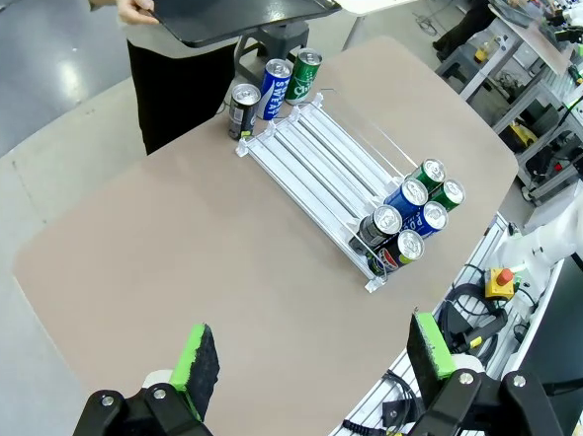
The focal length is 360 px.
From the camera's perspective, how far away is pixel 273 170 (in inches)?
27.24

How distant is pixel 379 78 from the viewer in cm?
90.8

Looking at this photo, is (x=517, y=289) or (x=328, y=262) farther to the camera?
(x=517, y=289)

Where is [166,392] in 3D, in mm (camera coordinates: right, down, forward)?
(-38, 53, 96)

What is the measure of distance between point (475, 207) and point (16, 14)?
10.236 feet

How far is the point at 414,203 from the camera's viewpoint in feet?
1.902

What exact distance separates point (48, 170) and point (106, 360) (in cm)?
138.1

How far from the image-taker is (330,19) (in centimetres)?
246.3

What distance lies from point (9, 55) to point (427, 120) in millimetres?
2468

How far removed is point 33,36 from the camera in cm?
174.7

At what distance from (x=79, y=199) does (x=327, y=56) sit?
176.0 centimetres

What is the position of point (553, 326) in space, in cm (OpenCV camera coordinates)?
(78.6, 31.7, 83.1)

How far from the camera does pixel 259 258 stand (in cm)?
62.2

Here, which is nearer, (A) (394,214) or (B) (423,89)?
(A) (394,214)

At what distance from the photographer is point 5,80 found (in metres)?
1.569

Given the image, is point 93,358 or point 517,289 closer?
point 93,358

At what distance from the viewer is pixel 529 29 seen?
1.703 meters

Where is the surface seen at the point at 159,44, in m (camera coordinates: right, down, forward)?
(-0.309, -0.411, 0.738)

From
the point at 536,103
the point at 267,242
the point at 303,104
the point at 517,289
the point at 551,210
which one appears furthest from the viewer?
the point at 536,103

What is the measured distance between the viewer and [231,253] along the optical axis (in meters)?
0.612

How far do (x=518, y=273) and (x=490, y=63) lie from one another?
63.59 inches

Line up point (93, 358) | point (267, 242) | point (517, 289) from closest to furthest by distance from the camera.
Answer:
point (93, 358) < point (267, 242) < point (517, 289)

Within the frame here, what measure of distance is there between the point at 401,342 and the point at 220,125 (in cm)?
55.9
